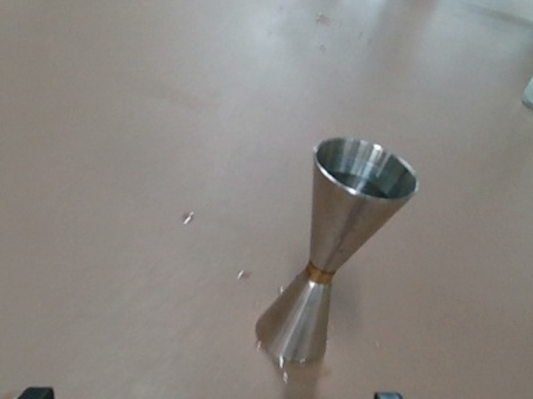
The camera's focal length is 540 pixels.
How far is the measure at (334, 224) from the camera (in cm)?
29.3
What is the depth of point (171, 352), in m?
0.281
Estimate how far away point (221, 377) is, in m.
0.277
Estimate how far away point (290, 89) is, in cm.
59.3
